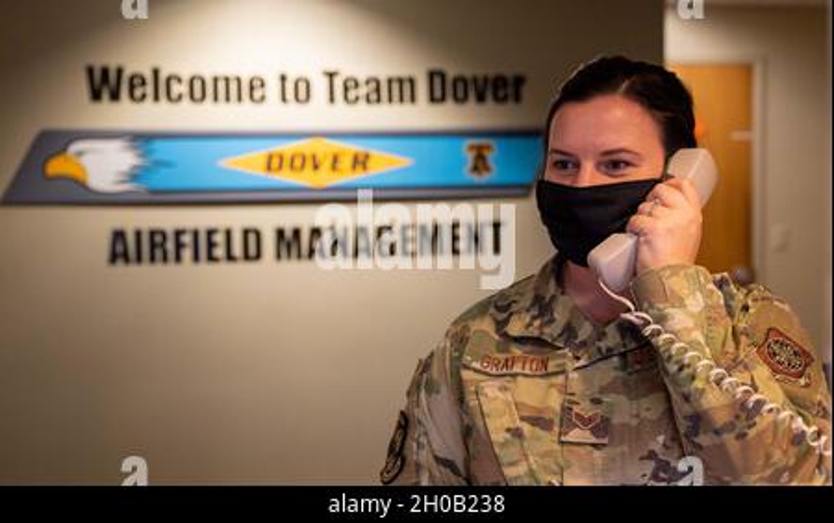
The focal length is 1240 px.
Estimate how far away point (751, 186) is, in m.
1.450
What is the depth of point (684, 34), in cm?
142.6
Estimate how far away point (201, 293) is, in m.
1.488
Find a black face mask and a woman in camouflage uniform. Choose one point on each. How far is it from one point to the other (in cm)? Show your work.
Black face mask: at (588, 214), depth ~ 134.6 cm
Woman in camouflage uniform: at (595, 358), depth ~ 135.3 cm
Difference across the image ~ 15.8 cm
Depth difference = 135.3 - 134.6 = 0.7 cm
Distance = sqrt(difference across the image**2 + depth difference**2) = sqrt(15.8**2 + 0.7**2) = 15.8 cm
